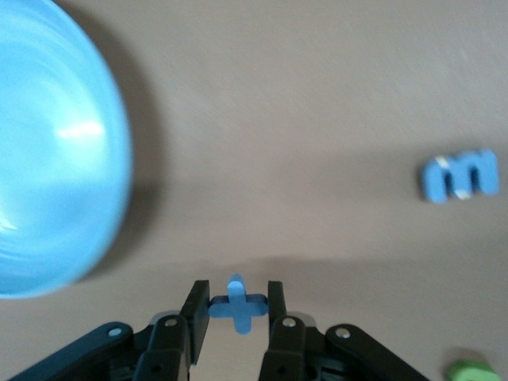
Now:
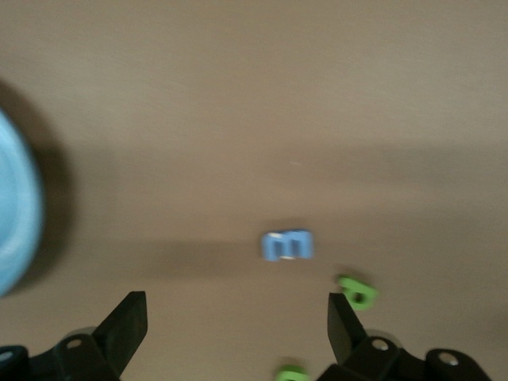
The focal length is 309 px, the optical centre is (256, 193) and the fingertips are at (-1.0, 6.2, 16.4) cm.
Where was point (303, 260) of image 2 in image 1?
[485, 198]
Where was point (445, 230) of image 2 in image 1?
out of view
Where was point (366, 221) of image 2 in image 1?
out of view
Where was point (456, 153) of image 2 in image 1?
out of view
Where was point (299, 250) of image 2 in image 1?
[479, 183]
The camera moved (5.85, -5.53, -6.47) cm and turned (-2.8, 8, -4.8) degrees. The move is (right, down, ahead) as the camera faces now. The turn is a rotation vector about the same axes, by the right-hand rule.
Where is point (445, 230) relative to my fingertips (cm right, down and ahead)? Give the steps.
Match in image 1: out of view, so can't triangulate
Depth: about 25.5 cm
Right of the camera: about 15.8 cm
Down from the camera: about 3.1 cm
From the fingertips = (right, down, depth) - fingertips = (15.8, 3.1, 25.5) - (-1.0, 6.2, 16.4) = (16.8, -3.1, 9.1) cm
If I closed now, would that point be between the fingertips? no
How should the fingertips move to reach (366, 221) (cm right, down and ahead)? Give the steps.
Match in image 1: out of view, so can't triangulate
Depth: about 25.3 cm
Right of the camera = (x - centre x) * depth / focal length = (366 - 256) * 25.3 / 309 = 9.0 cm
Down from the camera = (y - centre y) * depth / focal length = (221 - 193) * 25.3 / 309 = 2.3 cm
From the fingertips = (right, down, depth) - fingertips = (9.0, 2.3, 25.3) - (-1.0, 6.2, 16.4) = (10.0, -3.9, 8.9) cm
If I closed now, would that point be between the fingertips? no
